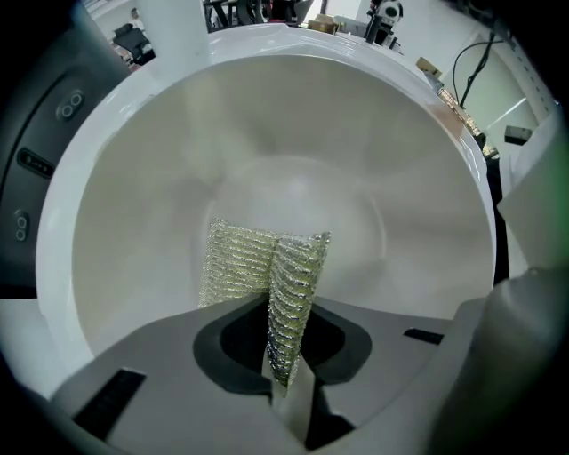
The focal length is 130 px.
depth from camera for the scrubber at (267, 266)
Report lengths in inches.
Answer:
4.0 inches
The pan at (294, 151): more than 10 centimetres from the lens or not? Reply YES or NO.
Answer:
YES
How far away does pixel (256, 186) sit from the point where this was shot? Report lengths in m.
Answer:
0.142 metres
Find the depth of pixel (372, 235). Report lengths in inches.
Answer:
4.8 inches
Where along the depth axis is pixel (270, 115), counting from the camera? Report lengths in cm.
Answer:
12.4 centimetres
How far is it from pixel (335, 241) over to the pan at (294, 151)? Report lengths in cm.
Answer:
10.7 centimetres
